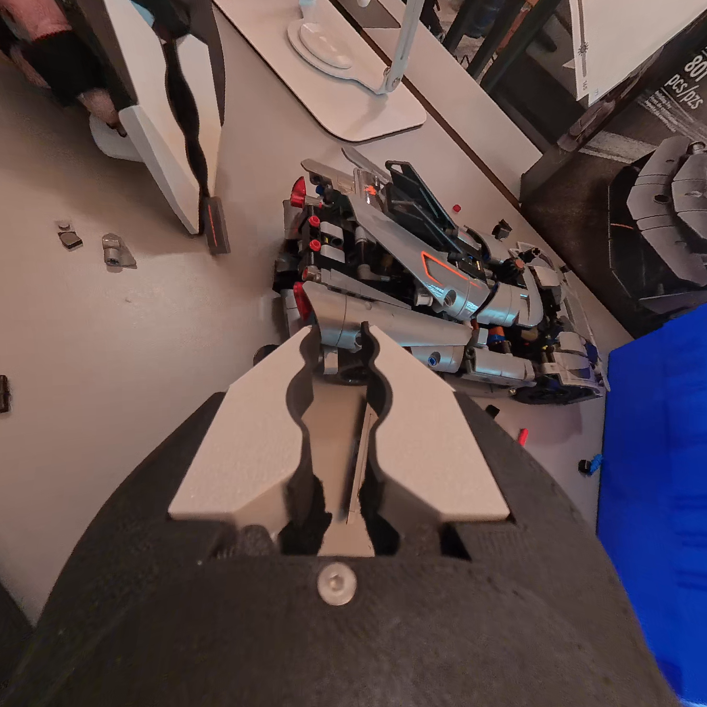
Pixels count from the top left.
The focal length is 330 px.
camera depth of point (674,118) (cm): 29.5
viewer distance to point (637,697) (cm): 4.3
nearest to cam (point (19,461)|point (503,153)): point (19,461)
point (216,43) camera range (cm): 19.5
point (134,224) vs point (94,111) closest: point (94,111)
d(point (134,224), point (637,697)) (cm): 25.8
